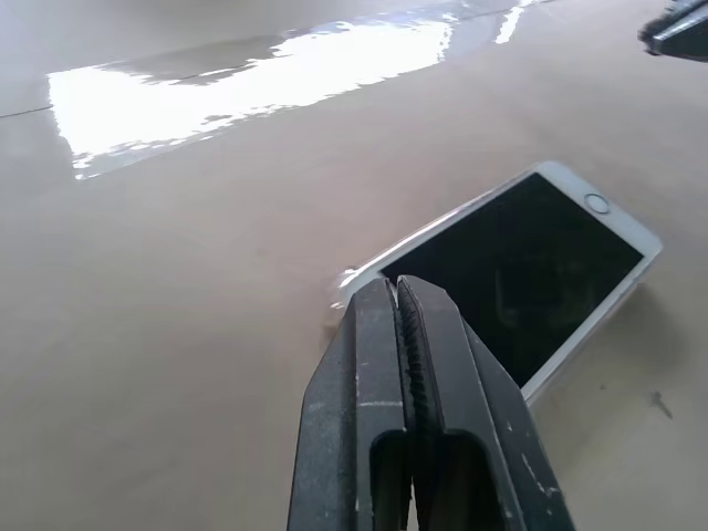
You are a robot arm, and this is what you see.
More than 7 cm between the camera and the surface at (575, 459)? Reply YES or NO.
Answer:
YES
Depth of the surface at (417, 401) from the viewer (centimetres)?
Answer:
6.2
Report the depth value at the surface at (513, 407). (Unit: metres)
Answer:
0.062
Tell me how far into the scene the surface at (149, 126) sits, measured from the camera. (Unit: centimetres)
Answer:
16.0
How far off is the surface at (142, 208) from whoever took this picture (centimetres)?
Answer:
13.7
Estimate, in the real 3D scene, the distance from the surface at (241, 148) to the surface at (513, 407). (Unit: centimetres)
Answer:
13.9
